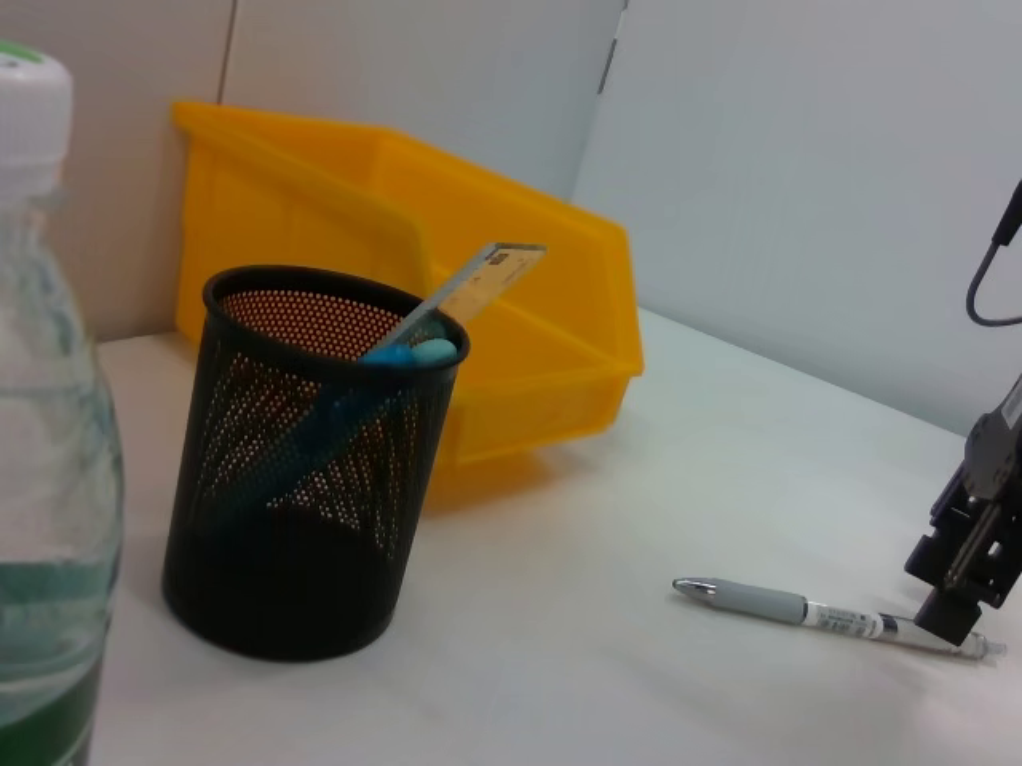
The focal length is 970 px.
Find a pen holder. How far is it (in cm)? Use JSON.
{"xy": [310, 442], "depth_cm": 28.0}
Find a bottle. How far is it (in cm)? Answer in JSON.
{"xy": [61, 471], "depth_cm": 14.8}
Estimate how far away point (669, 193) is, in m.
0.82
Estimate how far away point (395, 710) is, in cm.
29.8
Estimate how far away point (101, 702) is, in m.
0.27
